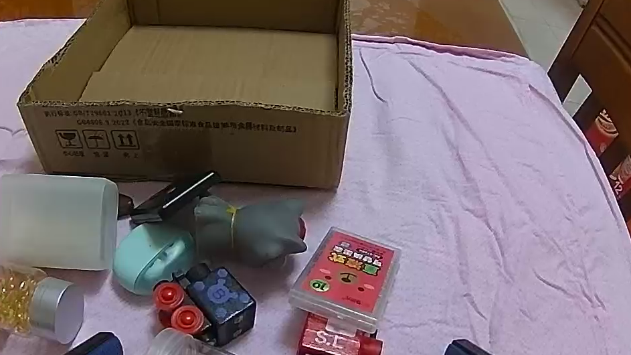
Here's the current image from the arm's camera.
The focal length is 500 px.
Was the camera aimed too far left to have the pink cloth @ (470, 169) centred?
yes
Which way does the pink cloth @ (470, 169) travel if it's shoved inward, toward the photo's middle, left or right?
left
